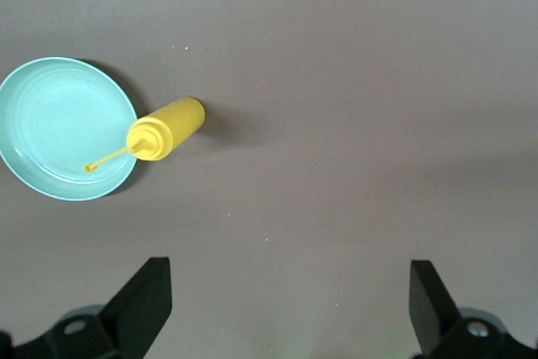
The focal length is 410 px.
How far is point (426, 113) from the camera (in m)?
0.562
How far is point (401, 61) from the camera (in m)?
0.546
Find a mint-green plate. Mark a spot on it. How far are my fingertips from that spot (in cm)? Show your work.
Where the fingertips would meet: pixel (294, 269), depth ≈ 16.4 cm
Mint-green plate: pixel (61, 114), depth ≈ 55.9 cm
Forward = object depth - fingertip depth = 55.9 - 16.4 = 39.5 cm
Right of the fingertips ≈ -34.7 cm
Down from the fingertips ≈ -6.9 cm
Total distance = sqrt(forward^2 + right^2 + down^2) = sqrt(39.5^2 + (-34.7)^2 + (-6.9)^2) = 53.0 cm
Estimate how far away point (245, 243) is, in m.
0.606
